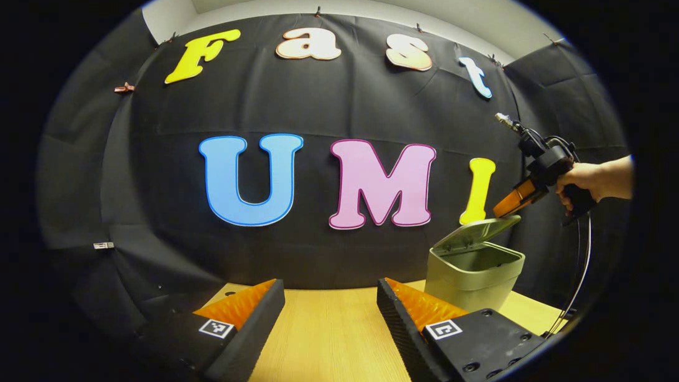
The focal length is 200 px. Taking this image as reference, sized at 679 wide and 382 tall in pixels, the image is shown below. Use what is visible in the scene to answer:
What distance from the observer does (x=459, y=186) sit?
640 mm

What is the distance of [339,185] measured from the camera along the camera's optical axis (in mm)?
566

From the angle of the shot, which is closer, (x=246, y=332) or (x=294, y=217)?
(x=246, y=332)

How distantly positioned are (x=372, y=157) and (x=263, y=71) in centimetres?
46.3

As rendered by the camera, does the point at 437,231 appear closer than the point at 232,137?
No

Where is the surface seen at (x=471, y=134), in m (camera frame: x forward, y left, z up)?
(0.617, -0.512, 0.248)

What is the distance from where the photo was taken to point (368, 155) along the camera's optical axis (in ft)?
1.861

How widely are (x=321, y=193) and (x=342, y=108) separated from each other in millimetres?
291

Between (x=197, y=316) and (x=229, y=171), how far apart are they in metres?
0.511

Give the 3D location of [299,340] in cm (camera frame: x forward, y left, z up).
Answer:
(36.7, 9.7, -43.7)

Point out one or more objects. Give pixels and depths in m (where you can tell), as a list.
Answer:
- desk (329,344): 0.360 m
- pale green bin (474,281)

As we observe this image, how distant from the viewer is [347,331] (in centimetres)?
42.2

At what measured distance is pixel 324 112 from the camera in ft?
1.745

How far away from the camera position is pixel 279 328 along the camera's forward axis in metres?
0.409

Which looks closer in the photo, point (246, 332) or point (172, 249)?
point (246, 332)

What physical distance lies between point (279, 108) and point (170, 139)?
372 mm

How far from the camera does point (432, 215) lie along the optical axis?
625 mm

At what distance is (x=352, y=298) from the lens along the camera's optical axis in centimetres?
60.5
